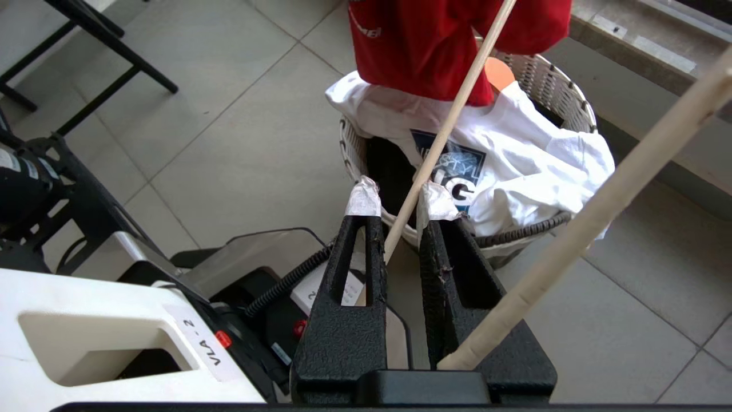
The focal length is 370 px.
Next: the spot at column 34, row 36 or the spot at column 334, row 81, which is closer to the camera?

Should be the spot at column 334, row 81.

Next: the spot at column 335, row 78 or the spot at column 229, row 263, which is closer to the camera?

Should be the spot at column 229, row 263.

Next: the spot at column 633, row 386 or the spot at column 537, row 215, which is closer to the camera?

Should be the spot at column 537, row 215.

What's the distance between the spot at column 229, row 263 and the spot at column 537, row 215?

That's roughly 51.4 centimetres.

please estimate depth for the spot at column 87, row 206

Looks like 47.0 centimetres.

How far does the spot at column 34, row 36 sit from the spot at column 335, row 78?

roughly 114.7 centimetres

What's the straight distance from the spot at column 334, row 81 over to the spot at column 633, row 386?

~99.0 centimetres

